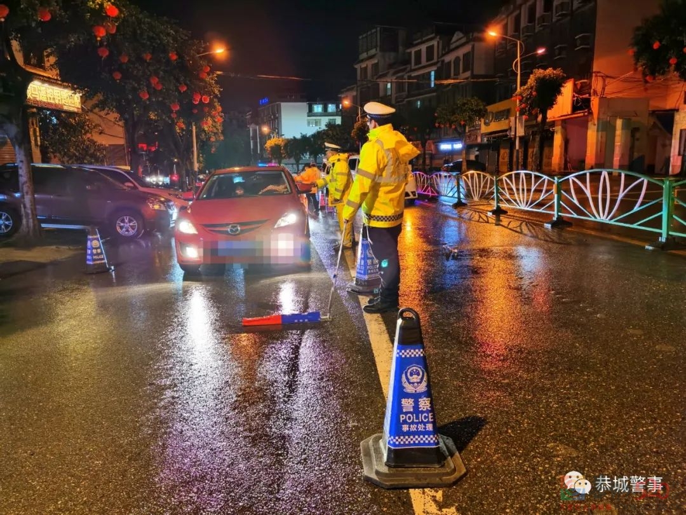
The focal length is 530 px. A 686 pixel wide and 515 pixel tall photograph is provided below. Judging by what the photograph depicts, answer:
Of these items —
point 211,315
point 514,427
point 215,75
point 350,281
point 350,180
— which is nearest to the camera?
point 514,427

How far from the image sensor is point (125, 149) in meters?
29.6

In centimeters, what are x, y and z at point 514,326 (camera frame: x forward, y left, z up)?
(520, -170, -68)

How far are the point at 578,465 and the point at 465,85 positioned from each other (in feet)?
174

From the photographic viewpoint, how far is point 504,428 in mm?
3264

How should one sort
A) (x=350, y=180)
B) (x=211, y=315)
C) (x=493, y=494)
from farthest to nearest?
(x=350, y=180), (x=211, y=315), (x=493, y=494)

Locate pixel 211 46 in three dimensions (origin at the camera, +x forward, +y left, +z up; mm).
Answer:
(23547, 5890, 9438)

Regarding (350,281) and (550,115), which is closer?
(350,281)

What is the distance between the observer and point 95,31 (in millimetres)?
10258

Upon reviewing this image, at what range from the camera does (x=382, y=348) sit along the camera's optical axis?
4.72m

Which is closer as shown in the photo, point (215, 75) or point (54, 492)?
point (54, 492)

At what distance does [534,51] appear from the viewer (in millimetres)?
39844

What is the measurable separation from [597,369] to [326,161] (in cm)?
920

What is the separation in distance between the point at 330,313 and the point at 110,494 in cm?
334

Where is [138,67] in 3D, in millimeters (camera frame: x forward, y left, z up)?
(14242, 5537, 5142)

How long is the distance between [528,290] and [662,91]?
106 feet

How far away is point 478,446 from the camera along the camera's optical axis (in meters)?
3.07

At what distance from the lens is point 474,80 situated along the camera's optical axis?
42875mm

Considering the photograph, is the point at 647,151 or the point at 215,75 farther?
the point at 647,151

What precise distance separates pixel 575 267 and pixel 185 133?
25.9 metres

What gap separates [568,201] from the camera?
1684cm

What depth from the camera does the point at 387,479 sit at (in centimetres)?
274

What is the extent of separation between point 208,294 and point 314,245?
160 inches
